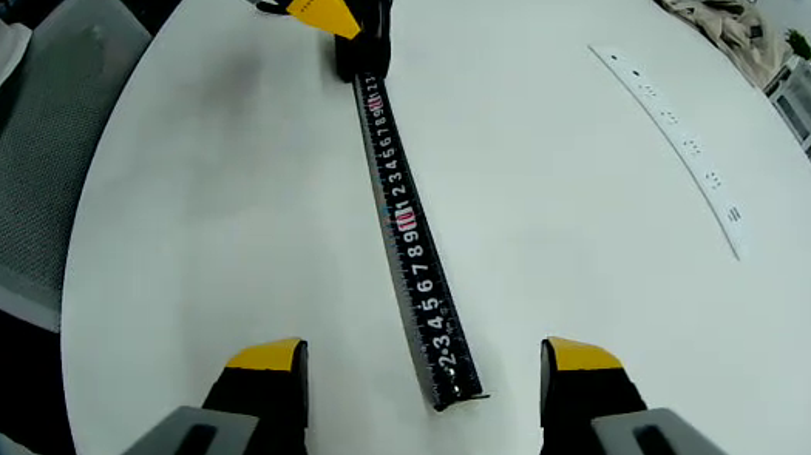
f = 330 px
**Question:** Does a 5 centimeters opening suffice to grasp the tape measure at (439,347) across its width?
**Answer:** Yes

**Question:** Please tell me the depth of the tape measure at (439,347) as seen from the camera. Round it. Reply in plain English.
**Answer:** From the viewpoint of this photo, the tape measure at (439,347) is 14 centimeters away.

